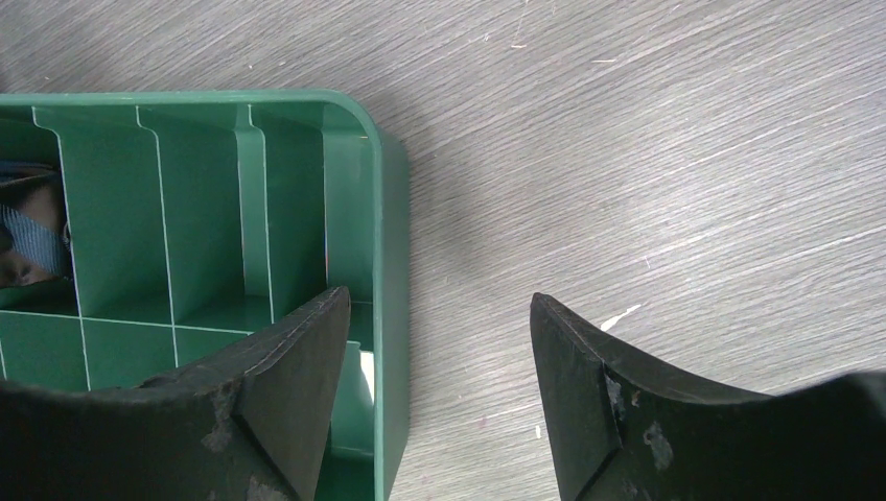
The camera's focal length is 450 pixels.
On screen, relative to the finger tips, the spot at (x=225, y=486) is lower.
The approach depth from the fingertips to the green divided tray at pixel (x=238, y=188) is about 13.7 centimeters.
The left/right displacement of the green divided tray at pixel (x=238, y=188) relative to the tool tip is 13.3 centimeters to the left.
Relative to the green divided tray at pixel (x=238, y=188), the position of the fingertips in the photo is lower.
